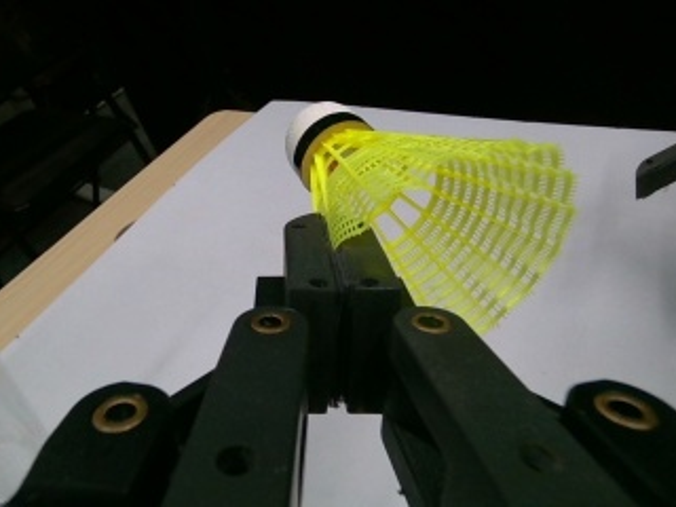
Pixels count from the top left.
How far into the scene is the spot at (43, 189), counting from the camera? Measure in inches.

Around 37.4 inches.

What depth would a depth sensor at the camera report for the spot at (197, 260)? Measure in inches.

The camera is 14.9 inches from the spot at (197, 260).

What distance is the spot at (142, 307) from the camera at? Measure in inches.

Around 13.6 inches.

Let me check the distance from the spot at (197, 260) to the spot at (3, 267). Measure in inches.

approx 48.4 inches

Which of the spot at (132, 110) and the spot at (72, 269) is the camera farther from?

The spot at (132, 110) is further away.

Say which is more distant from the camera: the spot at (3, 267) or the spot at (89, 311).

That would be the spot at (3, 267).

